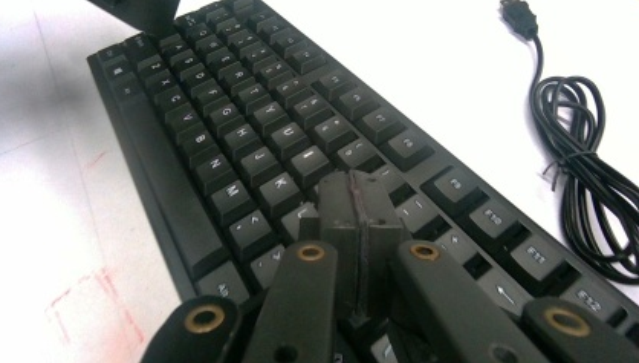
Depth estimate for the surface at column 52, row 262, please. -> 15.3 centimetres.
Depth estimate for the surface at column 182, row 32, please. -> 22.5 centimetres.
Depth estimate for the surface at column 392, row 186, please. -> 13.8 centimetres.
Depth estimate for the surface at column 20, row 104, please. -> 22.0 centimetres.
